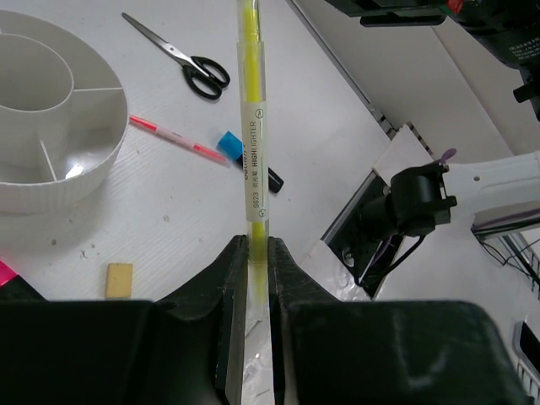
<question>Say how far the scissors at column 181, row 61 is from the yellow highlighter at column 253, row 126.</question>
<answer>36.9cm</answer>
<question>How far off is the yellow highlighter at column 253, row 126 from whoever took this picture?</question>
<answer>13.2cm</answer>
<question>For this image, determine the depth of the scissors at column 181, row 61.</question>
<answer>44.2cm</answer>
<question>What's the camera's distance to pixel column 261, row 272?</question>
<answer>14.6cm</answer>
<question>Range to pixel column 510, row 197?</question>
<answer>38.8cm</answer>
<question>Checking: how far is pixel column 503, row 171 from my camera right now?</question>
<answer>39.0cm</answer>
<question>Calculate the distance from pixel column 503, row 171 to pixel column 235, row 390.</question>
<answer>42.8cm</answer>
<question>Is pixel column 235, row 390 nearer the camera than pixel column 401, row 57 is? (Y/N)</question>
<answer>Y</answer>
